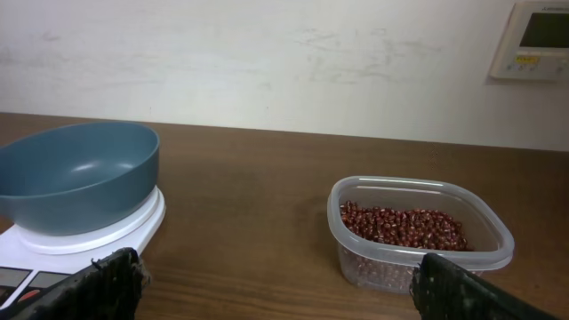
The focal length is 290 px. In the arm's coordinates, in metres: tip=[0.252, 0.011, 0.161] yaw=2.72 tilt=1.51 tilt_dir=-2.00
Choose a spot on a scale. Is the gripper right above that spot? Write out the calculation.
Scale: at (42, 258)
Where the gripper would land: below the image
Gap right in the image: about -0.236 m
Gap up in the image: about 0.134 m
Image right, in the arm's axes = (cos(yaw), sin(yaw)) = (cos(2.72), sin(2.72)) = (-0.912, 0.409)
Image up, in the arm's axes = (-sin(yaw), cos(yaw)) = (-0.409, -0.912)
Move = gap right * image right + gap up * image up = -0.236 * (-0.912, 0.409) + 0.134 * (-0.409, -0.912) = (0.160, -0.219) m
Target = tip + move = (0.252, 0.011) + (0.160, -0.219) = (0.412, -0.208) m
Length of the move = sqrt(0.160^2 + (-0.219)^2) = 0.271 m
Lined up (within 0.02 m)? 0.271 >= 0.02, so no
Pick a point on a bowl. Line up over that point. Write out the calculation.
Bowl: at (80, 169)
Where the gripper would land: below the image
Gap right in the image: about -0.263 m
Gap up in the image: about 0.255 m
Image right, in the arm's axes = (cos(yaw), sin(yaw)) = (cos(2.72), sin(2.72)) = (-0.912, 0.409)
Image up, in the arm's axes = (-sin(yaw), cos(yaw)) = (-0.409, -0.912)
Move = gap right * image right + gap up * image up = -0.263 * (-0.912, 0.409) + 0.255 * (-0.409, -0.912) = (0.136, -0.340) m
Target = tip + move = (0.252, 0.011) + (0.136, -0.340) = (0.388, -0.329) m
Length of the move = sqrt(0.136^2 + (-0.340)^2) = 0.366 m
Lined up already (within 0.02 m)? 0.366 >= 0.02, so no
